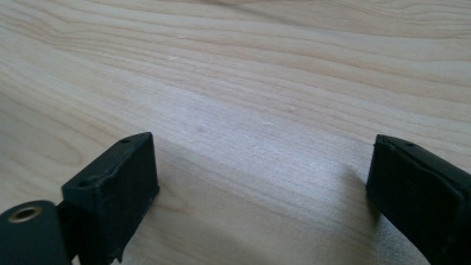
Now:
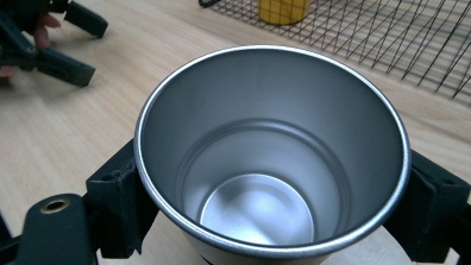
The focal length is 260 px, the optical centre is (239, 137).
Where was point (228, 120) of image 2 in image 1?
out of view
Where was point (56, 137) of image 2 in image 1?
out of view
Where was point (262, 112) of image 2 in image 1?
out of view
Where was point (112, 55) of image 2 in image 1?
out of view
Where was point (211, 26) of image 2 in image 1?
out of view
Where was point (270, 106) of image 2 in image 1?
out of view
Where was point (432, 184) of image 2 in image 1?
on the gripper
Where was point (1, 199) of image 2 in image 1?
out of view
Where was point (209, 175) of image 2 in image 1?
out of view
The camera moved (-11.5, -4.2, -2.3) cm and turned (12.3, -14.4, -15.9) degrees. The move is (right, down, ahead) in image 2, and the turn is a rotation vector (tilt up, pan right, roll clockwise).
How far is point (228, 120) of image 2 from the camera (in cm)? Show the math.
Match in image 1: out of view, so can't triangulate
Depth: about 10.5 cm
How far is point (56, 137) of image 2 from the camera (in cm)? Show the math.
Match in image 1: out of view, so can't triangulate
Depth: about 20.7 cm
